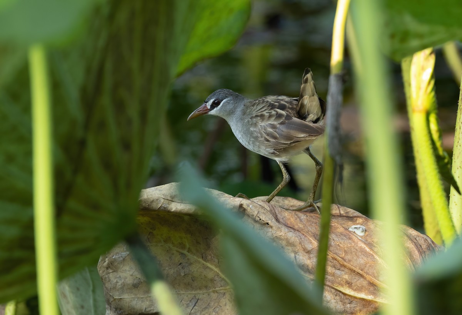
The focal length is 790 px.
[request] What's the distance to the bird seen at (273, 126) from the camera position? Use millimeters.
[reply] 782 millimetres
